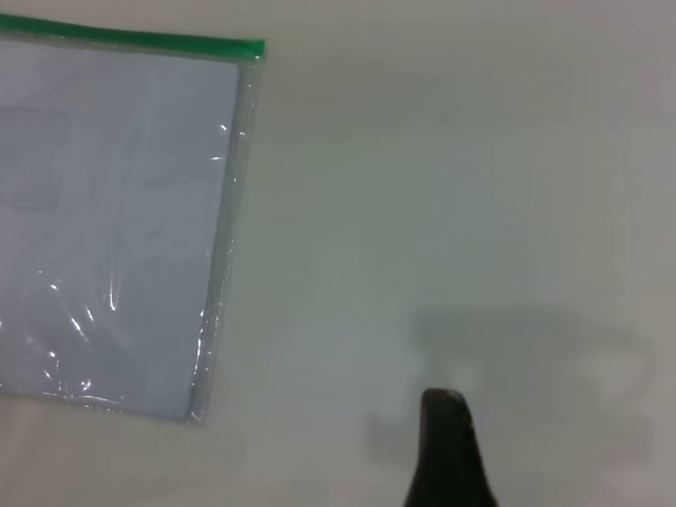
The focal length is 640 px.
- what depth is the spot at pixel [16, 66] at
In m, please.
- Roughly 0.42 meters.
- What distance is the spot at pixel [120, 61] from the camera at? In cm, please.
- Roughly 41 centimeters.
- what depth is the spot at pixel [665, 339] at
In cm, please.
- Roughly 38 centimeters.
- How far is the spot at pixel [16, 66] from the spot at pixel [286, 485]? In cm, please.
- Roughly 31 centimeters.
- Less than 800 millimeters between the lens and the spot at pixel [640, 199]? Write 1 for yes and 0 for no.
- 1
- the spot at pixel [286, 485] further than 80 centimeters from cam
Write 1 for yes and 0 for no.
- 0
